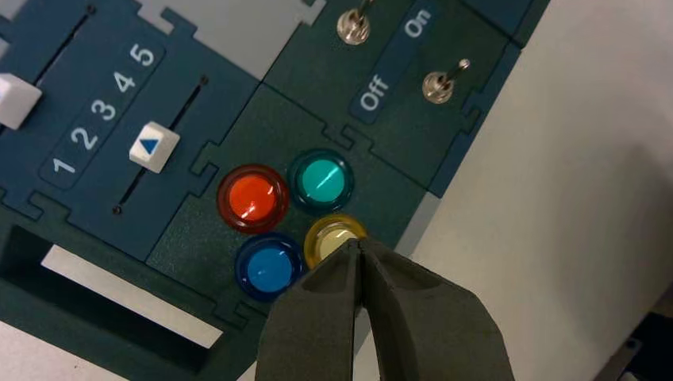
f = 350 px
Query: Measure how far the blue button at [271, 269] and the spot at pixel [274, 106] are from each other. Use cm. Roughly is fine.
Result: 8 centimeters
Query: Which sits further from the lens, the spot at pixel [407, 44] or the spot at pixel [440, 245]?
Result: the spot at pixel [440, 245]
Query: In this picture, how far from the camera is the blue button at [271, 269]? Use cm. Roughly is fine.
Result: 16 centimeters
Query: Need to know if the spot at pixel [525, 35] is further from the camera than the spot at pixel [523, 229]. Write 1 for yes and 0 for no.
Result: 0
